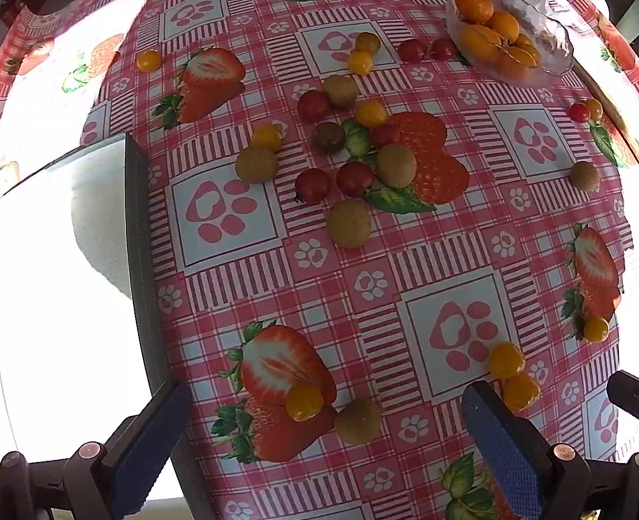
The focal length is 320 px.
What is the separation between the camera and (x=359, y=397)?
0.18m

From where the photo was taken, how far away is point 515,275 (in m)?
0.19

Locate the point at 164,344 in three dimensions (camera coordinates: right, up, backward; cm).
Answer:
(-9.8, -5.1, -18.3)

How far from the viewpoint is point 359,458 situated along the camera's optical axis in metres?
0.17

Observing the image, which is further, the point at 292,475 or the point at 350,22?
the point at 350,22

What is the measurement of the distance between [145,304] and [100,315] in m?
0.06

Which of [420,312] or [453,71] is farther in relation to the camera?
[453,71]

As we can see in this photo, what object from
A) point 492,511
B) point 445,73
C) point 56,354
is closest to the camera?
point 492,511

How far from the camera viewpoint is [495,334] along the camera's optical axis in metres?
0.18

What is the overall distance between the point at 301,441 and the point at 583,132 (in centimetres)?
35.5

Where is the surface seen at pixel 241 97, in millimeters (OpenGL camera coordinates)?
(-60, 125, -223)

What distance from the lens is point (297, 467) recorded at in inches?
6.74

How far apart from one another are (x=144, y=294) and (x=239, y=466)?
122 mm

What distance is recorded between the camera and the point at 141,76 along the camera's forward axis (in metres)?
0.23

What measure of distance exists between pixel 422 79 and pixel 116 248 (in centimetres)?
26.4

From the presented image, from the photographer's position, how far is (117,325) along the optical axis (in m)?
0.19

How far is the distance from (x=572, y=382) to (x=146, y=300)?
298 mm

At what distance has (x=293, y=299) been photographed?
0.631 ft

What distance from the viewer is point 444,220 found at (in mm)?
201

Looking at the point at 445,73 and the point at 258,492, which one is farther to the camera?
the point at 445,73

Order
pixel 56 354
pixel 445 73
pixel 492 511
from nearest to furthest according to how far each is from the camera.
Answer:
pixel 492 511 → pixel 56 354 → pixel 445 73

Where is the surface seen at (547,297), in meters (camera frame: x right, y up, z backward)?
(0.161, -0.023, -0.189)
